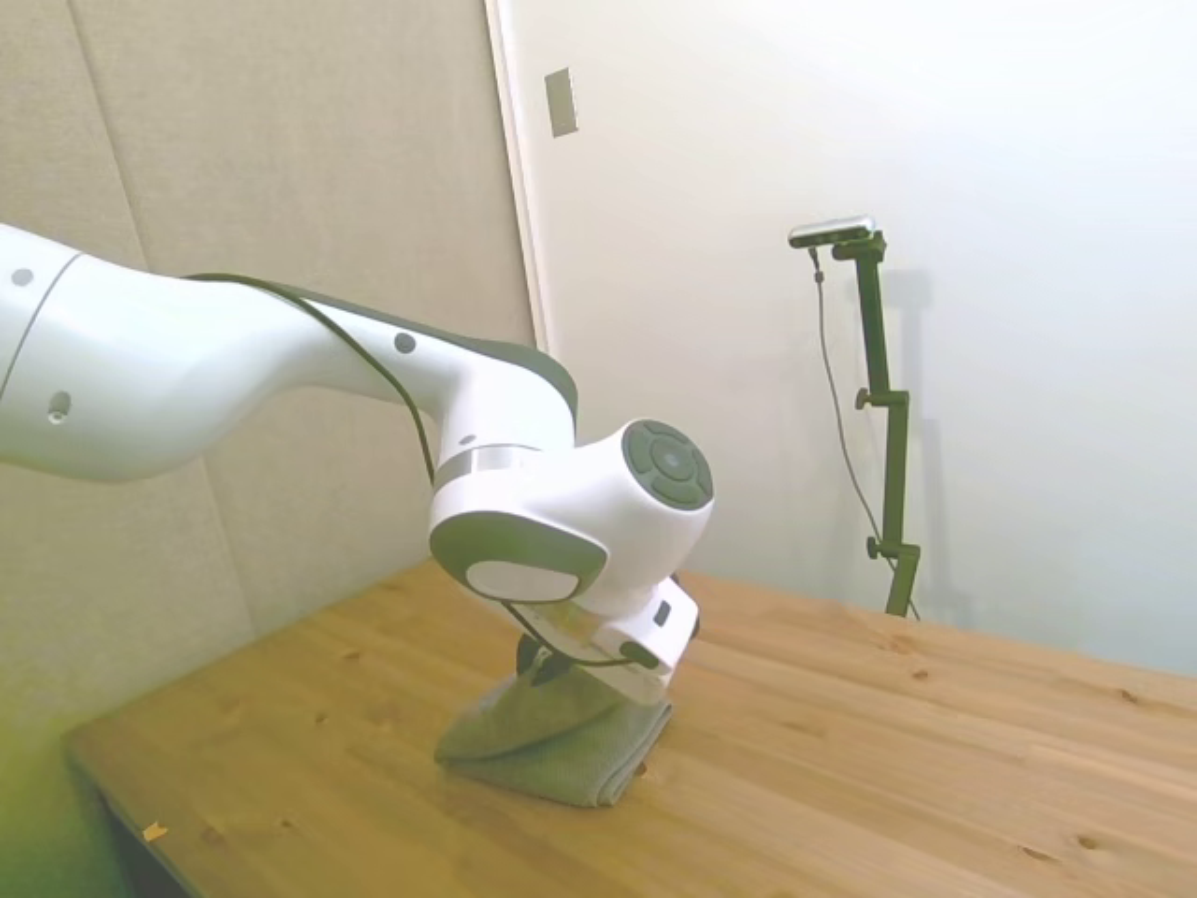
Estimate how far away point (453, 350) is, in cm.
49.5
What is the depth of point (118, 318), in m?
0.338
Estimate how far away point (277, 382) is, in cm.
42.9
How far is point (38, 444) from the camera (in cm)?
33.2
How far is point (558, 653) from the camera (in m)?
0.640
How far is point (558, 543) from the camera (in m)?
0.440
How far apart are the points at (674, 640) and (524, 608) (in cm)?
13.0
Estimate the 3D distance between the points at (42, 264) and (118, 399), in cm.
6.9
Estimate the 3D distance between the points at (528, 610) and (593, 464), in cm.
21.1
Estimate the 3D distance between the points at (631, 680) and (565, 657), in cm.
6.7
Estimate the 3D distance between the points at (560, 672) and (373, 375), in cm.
32.8
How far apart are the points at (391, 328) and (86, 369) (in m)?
0.179
